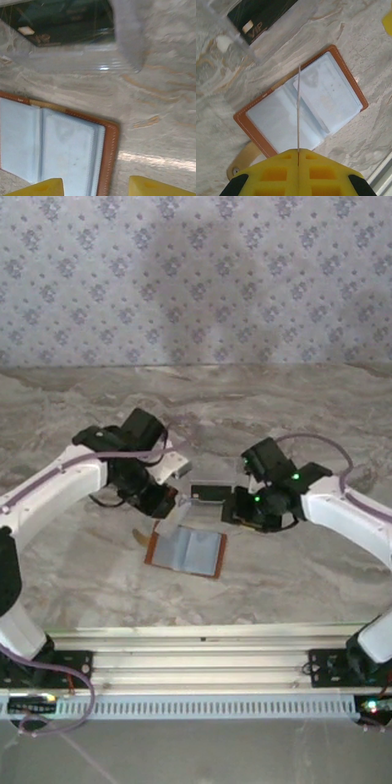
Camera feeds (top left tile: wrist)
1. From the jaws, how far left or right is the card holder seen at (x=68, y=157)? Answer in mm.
25 mm left
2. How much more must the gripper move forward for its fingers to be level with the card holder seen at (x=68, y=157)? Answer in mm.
~85 mm
